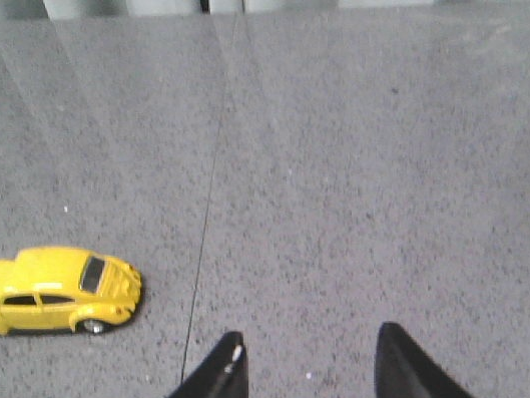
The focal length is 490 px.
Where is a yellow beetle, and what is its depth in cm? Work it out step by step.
Pixel: (54, 288)
Opposite edges: (65, 246), (66, 328)
Size in pixels = √((66 - 65)² + (328 - 246)²) = 82 px
Actual size ≈ 5.0 cm
Depth = focal length · actual size / size in pixels = 490 · 5.0 / 82 = 29.9 cm
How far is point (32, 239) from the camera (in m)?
0.37
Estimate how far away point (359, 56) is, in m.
0.54
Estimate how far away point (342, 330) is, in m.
0.30
